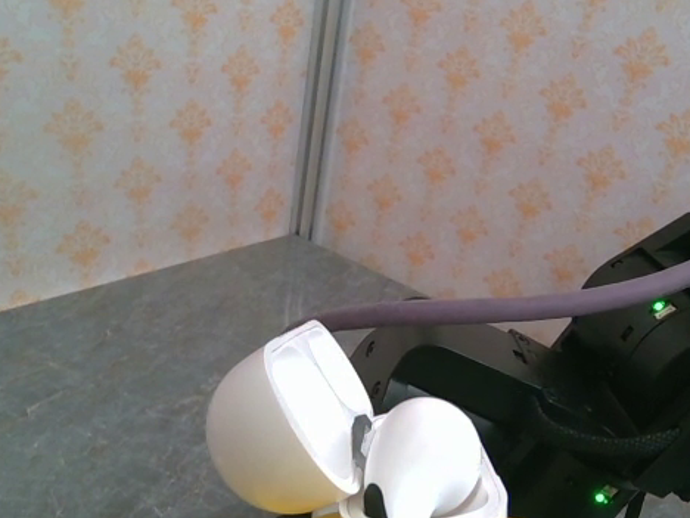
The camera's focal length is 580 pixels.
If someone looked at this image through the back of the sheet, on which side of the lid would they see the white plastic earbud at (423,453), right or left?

Left

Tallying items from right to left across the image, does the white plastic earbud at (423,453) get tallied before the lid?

Yes

